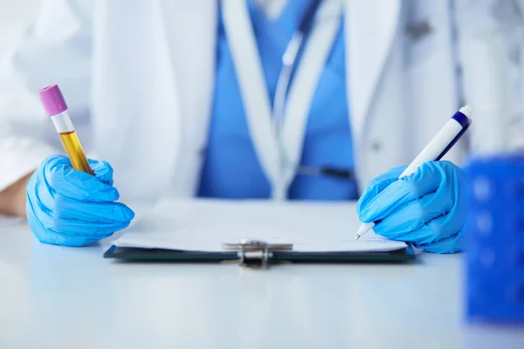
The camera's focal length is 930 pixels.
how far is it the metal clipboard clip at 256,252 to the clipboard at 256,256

Straight line: 3 mm.

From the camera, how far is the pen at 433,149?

Its depth is about 714 mm.

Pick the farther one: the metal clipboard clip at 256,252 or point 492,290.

The farther one is the metal clipboard clip at 256,252.

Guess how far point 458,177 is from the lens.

About 716 mm.

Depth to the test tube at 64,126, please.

About 727 mm from the camera.

